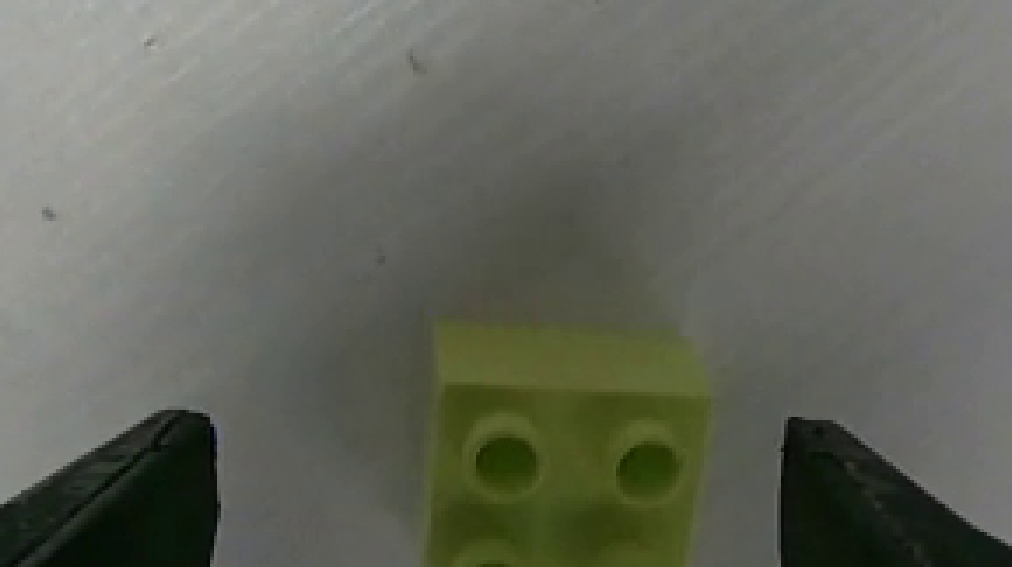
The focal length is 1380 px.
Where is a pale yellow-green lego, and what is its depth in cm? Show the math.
Pixel: (562, 435)
Edges: (429, 469), (698, 483)
Apparent size = √((698 − 429)² + (483 − 469)²) = 269 px
Real size ≈ 3.1 cm
Distance from the camera = focal length × real size / apparent size = 1380 × 3.1 / 269 = 15.9 cm
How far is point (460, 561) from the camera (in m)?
0.156
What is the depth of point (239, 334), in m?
0.166
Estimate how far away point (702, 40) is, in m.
0.160
